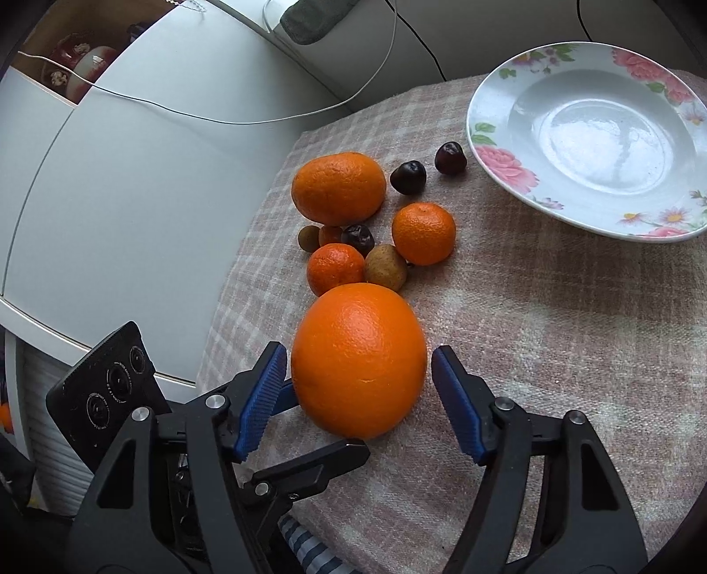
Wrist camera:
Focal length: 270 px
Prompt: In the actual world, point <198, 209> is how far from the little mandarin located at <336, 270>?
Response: 30.8 centimetres.

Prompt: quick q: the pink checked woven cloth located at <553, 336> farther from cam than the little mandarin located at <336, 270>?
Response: No.

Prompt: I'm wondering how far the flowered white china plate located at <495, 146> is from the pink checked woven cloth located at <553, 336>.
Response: 10.6 centimetres.

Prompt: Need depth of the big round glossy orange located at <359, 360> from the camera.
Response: 9.9 centimetres.

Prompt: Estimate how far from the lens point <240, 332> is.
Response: 28.9 centimetres.

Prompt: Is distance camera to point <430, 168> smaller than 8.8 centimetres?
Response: No.

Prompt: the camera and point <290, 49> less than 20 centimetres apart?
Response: No.

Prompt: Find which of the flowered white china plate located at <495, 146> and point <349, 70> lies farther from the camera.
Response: Point <349, 70>.

